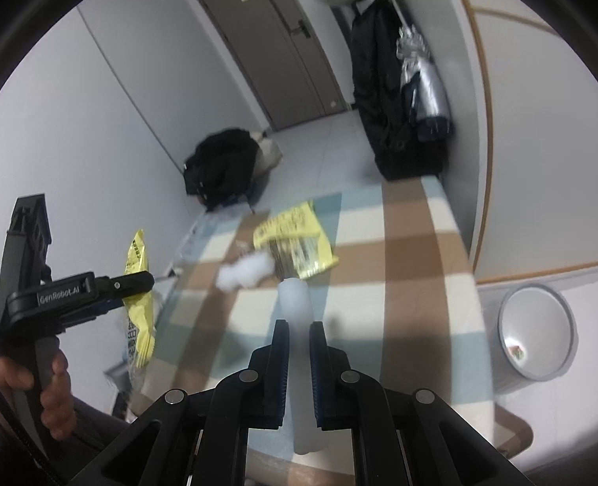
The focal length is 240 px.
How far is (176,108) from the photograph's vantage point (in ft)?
4.248

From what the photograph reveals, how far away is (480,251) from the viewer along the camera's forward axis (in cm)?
38.5

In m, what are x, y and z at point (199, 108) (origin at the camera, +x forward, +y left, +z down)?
(1.508, 0.736, -1.022)

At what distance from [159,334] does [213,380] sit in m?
0.154

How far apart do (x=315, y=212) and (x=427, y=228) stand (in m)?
0.166

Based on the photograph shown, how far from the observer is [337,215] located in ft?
1.106

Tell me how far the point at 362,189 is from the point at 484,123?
0.215 m

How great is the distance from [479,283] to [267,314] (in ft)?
1.633

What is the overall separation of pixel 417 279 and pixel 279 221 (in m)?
0.206

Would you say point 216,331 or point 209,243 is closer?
point 216,331

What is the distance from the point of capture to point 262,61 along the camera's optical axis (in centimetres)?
188.0

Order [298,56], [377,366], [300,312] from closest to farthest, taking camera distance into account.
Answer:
[300,312] < [377,366] < [298,56]

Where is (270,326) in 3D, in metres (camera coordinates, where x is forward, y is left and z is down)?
(0.254, 0.031, 0.091)

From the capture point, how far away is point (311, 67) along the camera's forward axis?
187.8 centimetres

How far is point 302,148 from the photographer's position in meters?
1.768

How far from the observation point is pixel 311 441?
9.8 cm

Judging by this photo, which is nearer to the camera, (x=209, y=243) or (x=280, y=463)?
(x=280, y=463)

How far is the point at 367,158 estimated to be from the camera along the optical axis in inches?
50.40

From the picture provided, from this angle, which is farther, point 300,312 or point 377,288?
point 377,288

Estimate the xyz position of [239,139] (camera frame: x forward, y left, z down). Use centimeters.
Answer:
(126.3, 33.4, -59.1)

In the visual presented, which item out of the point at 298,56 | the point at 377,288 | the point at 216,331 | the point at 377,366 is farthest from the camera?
the point at 298,56

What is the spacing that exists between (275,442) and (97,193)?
3.839 ft

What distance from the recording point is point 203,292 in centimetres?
34.2
